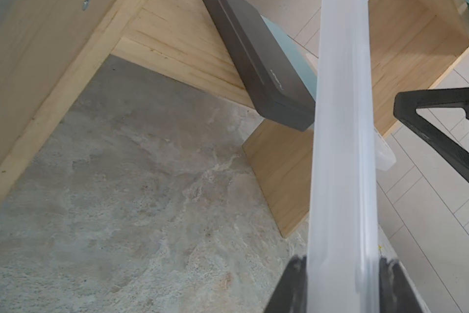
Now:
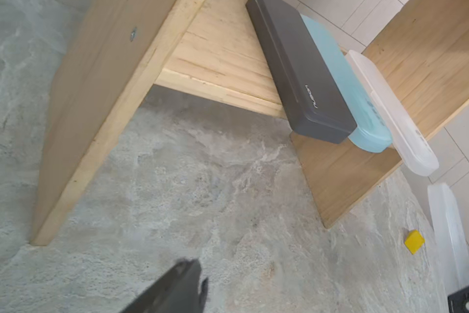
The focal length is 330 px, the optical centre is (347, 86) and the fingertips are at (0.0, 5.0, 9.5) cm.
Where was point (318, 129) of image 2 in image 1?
[284, 112]
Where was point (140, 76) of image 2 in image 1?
[97, 43]
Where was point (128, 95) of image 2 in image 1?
[80, 65]
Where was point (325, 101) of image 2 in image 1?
[289, 86]
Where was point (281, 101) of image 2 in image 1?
[244, 86]
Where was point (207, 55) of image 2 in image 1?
[167, 33]
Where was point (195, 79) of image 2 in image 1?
[156, 53]
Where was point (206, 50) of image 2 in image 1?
[165, 29]
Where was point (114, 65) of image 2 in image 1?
[59, 38]
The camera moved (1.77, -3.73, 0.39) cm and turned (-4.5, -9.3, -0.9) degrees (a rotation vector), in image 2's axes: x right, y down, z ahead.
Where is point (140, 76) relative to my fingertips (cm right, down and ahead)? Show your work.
In image 1: (97, 43)
Lens distortion: small
Without the rotation = (97, 43) rotated by (4.5, 9.3, 0.9) degrees = (171, 19)
Shift in y = 19 - 76 = -57 px
Pixels from centre = 19 - 86 = -67 px
Depth = (focal length · move down - pixels from centre · move ahead) / shift = (330 · (-3.73) - (-67) · 0.39) / (-57) = (-1230.9 - (-26.13)) / (-57) = -1204.77 / (-57) = 21.1 cm
Right of the camera = (x - centre x) · depth / focal length = (140 - 347) · 21.1 / 330 = -13.2 cm
Down from the camera = (y - centre y) · depth / focal length = (76 - 86) · 21.1 / 330 = -0.6 cm
Offset = (right, down, depth) - fingertips = (-13.2, -0.6, 21.1) - (0.0, 5.0, 9.5) = (-13.2, -5.6, 11.6) cm
Between the fingers? no
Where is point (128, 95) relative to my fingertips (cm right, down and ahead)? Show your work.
In image 1: (80, 65)
Lens distortion: small
Without the rotation = (80, 65) rotated by (4.5, 9.3, 0.9) degrees = (158, 39)
Shift in y = 39 - 95 = -56 px
Pixels from centre = 39 - 86 = -47 px
Depth = (focal length · move down - pixels from centre · move ahead) / shift = (330 · (-3.73) - (-47) · 0.39) / (-56) = (-1230.9 - (-18.33)) / (-56) = -1212.57 / (-56) = 21.7 cm
Right of the camera = (x - centre x) · depth / focal length = (128 - 347) · 21.7 / 330 = -14.4 cm
Down from the camera = (y - centre y) · depth / focal length = (95 - 86) · 21.7 / 330 = 0.6 cm
Offset = (right, down, depth) - fingertips = (-14.4, 0.6, 21.7) - (0.0, 5.0, 9.5) = (-14.4, -4.4, 12.2) cm
Between the fingers? no
